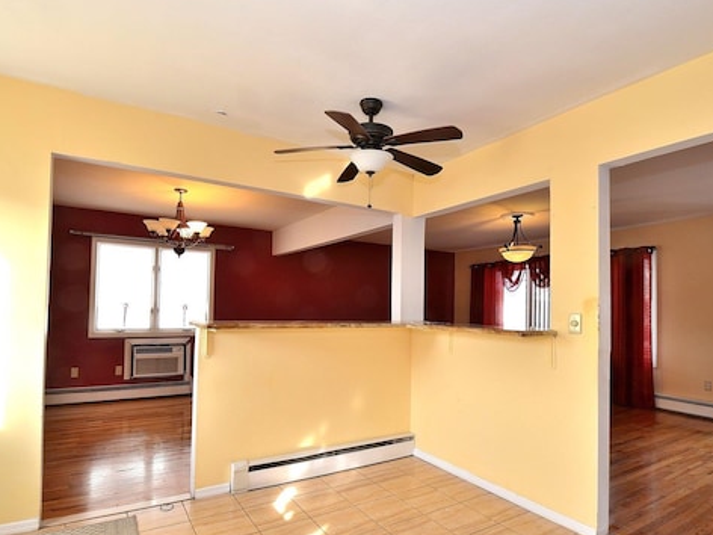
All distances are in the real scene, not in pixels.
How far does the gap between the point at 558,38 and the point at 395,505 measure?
8.92ft

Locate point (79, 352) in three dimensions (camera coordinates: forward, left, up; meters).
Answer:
(5.34, 3.50, -1.08)

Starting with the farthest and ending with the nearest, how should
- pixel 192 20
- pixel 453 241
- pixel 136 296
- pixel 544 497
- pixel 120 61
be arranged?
pixel 453 241, pixel 136 296, pixel 544 497, pixel 120 61, pixel 192 20

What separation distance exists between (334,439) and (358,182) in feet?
6.80

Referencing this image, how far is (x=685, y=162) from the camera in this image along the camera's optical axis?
3422 millimetres

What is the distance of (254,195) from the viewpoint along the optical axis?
14.9 feet

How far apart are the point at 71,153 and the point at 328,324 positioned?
79.2 inches

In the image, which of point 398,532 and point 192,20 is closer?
point 192,20

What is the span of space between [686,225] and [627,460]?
3.35m

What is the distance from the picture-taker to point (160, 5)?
180 centimetres

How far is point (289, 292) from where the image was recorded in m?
6.90

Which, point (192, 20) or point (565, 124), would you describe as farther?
point (565, 124)

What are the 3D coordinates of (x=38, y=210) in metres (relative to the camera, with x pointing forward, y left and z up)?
(2.41, 1.79, 0.31)

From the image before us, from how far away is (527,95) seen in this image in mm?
2522

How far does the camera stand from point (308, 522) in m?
2.46

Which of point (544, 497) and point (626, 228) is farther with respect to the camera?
point (626, 228)

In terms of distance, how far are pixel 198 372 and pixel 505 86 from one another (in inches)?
99.8

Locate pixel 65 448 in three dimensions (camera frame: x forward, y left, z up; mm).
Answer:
(3611, 2513, -1562)

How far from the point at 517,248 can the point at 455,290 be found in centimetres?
358

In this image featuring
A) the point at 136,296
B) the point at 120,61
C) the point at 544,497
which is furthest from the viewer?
the point at 136,296

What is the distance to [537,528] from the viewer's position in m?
2.47

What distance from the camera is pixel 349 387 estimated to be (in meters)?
3.44

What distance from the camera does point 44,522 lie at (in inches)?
92.6
